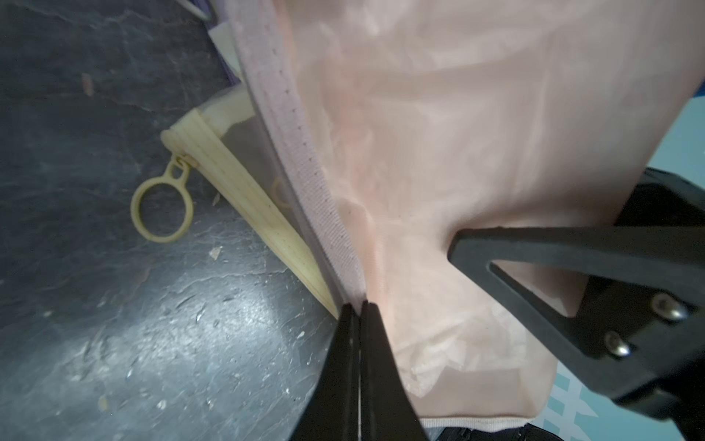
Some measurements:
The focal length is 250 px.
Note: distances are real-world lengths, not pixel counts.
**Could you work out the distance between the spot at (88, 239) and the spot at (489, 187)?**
Roughly 15.5 cm

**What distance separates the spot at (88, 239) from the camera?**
Roughly 9.0 cm

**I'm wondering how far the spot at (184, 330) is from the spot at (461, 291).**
Roughly 13.4 cm

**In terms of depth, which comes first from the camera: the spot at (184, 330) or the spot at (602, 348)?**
The spot at (602, 348)

